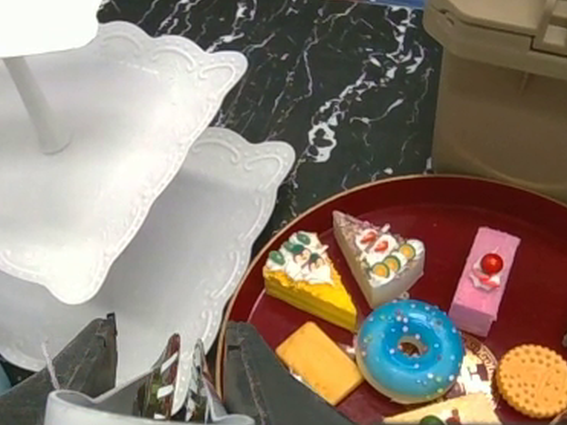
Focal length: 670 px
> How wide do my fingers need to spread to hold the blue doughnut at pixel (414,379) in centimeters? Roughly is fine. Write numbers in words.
seven centimetres
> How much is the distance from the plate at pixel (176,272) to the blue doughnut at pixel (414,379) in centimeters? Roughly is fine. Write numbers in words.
nineteen centimetres
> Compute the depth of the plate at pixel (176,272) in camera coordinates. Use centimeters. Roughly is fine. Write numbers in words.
fifty-one centimetres
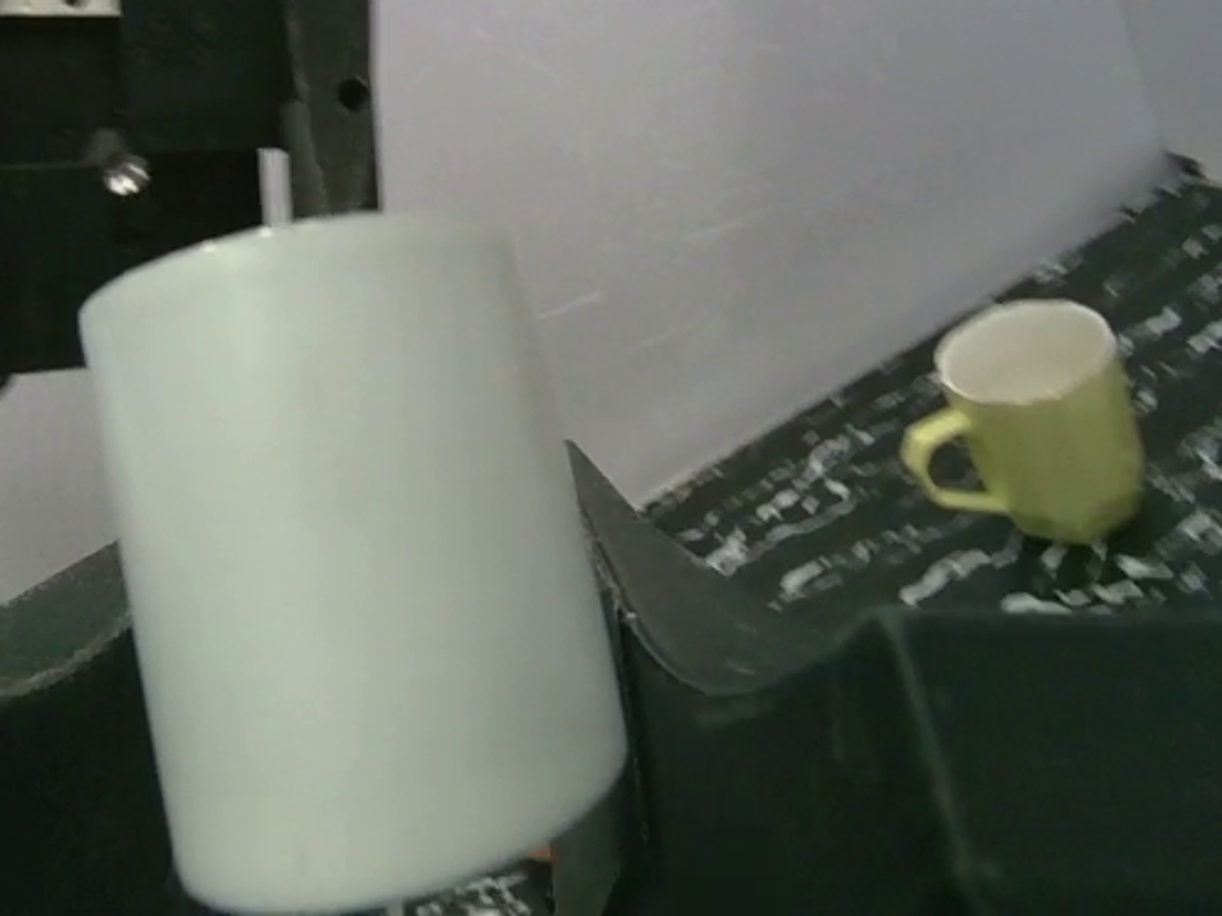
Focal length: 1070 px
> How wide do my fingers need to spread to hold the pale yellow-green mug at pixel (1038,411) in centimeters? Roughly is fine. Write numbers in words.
ten centimetres
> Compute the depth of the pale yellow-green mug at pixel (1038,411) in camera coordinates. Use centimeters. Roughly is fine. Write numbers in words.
fifty-two centimetres
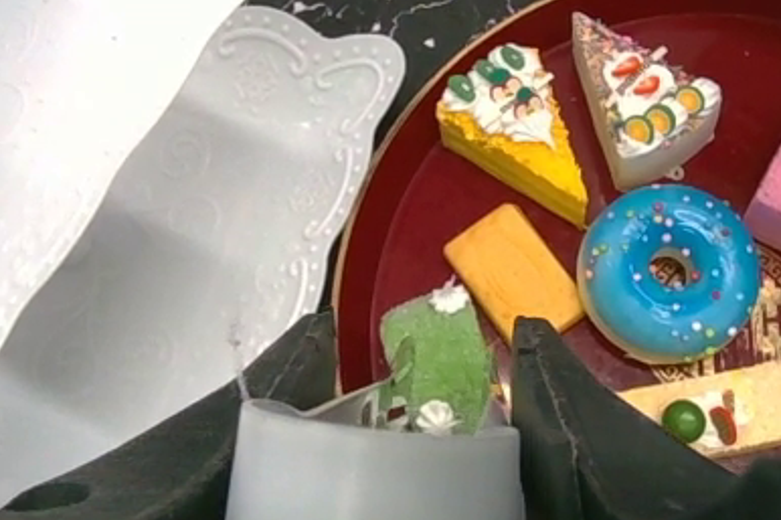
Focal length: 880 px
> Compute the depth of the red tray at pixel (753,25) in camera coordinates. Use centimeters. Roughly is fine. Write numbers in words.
thirty-nine centimetres
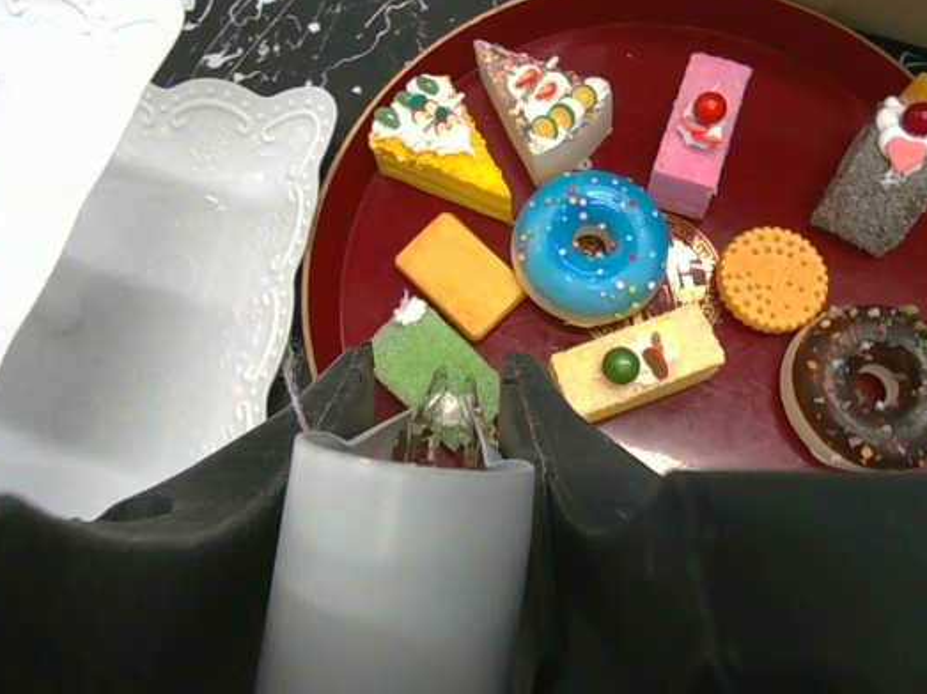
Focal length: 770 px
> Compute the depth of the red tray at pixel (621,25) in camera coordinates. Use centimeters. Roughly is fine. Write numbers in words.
thirty-nine centimetres
